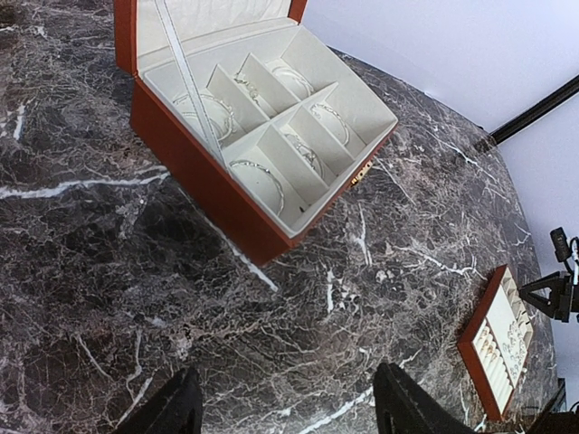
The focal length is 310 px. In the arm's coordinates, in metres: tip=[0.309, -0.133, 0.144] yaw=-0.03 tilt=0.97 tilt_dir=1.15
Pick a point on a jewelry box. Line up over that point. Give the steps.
Jewelry box: pixel (256, 117)
Spot straight below the gripper: (198, 368)
Gap right in the image: about 0.026 m
Gap up in the image: about 0.210 m
Image right, in the arm's axes = (cos(yaw), sin(yaw)) = (cos(-0.03), sin(-0.03)) = (1.000, -0.030)
Image up, in the arm's axes = (-sin(yaw), cos(yaw)) = (0.030, 1.000)
Move = gap right * image right + gap up * image up = 0.026 * (1.000, -0.030) + 0.210 * (0.030, 1.000) = (0.032, 0.209) m
Goal = tip + move = (0.309, -0.133) + (0.032, 0.209) = (0.341, 0.076) m
Length of the move = sqrt(0.032^2 + 0.209^2) = 0.211 m
Lined up to begin with (within 0.02 m)? 0.211 >= 0.02, so no
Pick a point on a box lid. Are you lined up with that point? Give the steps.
Box lid: pixel (139, 35)
Spot straight below the gripper: (198, 368)
Gap right in the image: about -0.092 m
Gap up in the image: about 0.213 m
Image right, in the arm's axes = (cos(yaw), sin(yaw)) = (cos(-0.03), sin(-0.03)) = (1.000, -0.030)
Image up, in the arm's axes = (-sin(yaw), cos(yaw)) = (0.030, 1.000)
Move = gap right * image right + gap up * image up = -0.092 * (1.000, -0.030) + 0.213 * (0.030, 1.000) = (-0.086, 0.216) m
Goal = tip + move = (0.309, -0.133) + (-0.086, 0.216) = (0.223, 0.083) m
Length of the move = sqrt((-0.086)^2 + 0.216^2) = 0.232 m
Lined up (within 0.02 m)? 0.232 >= 0.02, so no
